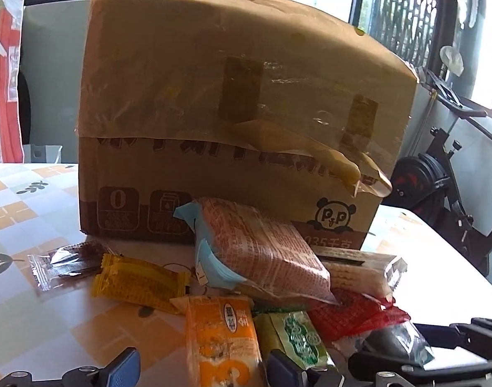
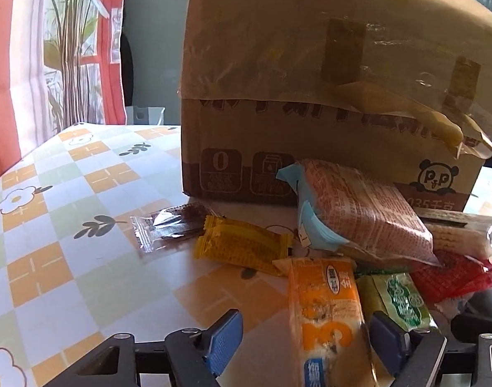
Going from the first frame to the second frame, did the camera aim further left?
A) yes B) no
A) yes
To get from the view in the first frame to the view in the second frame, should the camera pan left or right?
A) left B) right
A) left
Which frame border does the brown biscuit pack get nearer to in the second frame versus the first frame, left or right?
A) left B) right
B) right
